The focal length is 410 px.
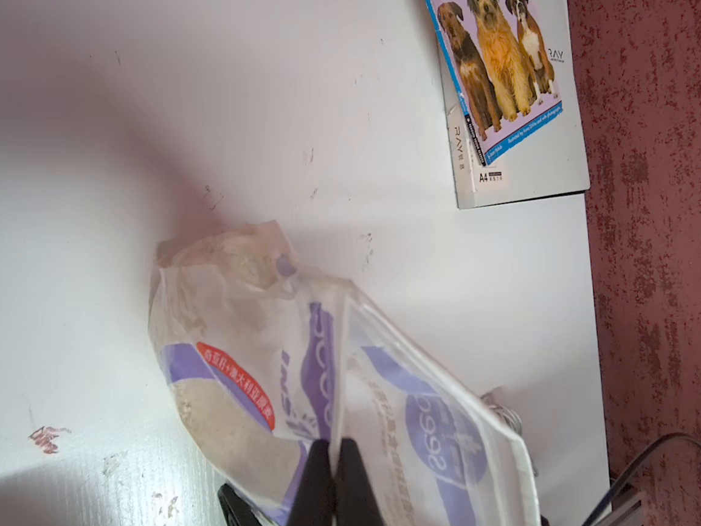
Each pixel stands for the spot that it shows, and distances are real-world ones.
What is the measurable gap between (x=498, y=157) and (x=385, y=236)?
143 millimetres

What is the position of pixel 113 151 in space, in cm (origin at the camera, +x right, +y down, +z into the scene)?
(-14.2, -6.3, 23.5)

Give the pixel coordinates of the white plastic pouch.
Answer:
(418,401)

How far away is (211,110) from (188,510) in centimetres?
23.9

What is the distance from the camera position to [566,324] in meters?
0.501

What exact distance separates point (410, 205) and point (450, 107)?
0.103 metres

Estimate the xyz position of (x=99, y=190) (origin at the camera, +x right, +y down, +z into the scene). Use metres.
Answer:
(-0.147, -0.040, 0.231)

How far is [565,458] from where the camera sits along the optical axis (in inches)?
19.39

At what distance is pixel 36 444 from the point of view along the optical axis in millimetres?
218

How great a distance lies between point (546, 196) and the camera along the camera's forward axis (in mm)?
487

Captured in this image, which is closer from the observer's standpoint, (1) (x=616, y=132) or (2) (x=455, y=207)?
(2) (x=455, y=207)

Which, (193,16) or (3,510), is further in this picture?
(193,16)

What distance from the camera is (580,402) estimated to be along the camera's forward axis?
513 mm

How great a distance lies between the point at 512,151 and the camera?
1.385ft

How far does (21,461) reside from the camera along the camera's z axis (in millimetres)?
214

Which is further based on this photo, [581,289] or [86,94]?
[581,289]

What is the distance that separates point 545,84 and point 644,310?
31.3 centimetres

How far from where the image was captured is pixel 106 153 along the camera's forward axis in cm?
23.3
